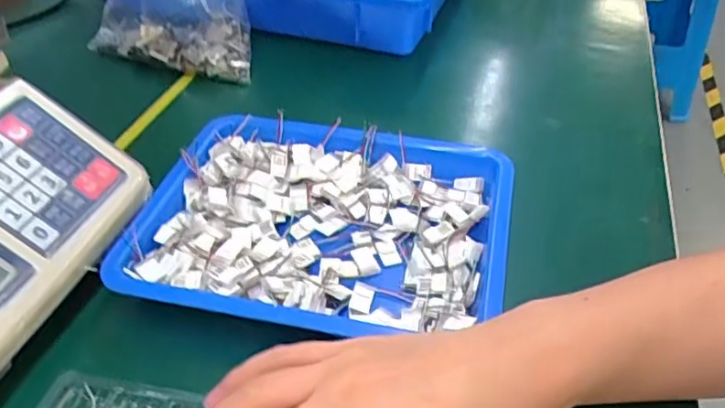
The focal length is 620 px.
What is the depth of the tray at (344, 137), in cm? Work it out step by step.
Edge pixels: (107, 251), (503, 306)
Physical span ≈ 24.4 cm
Span in the image = √((503 - 107)² + (306 - 251)²) = 400 px
Distance = focal length × physical span / span in the image = 620 × 24.4 / 400 = 37.8 cm
